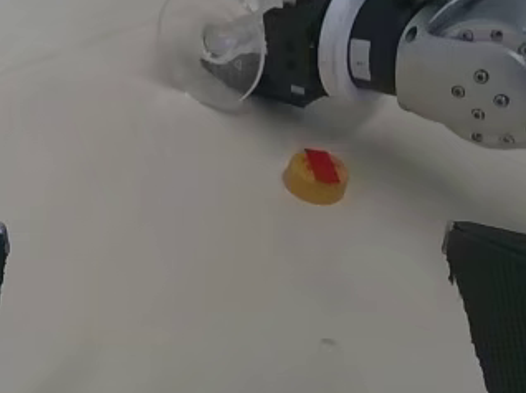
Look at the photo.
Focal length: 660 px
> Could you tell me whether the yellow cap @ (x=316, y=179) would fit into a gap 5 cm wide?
Yes.
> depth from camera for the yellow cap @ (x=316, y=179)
Around 32.6 cm.
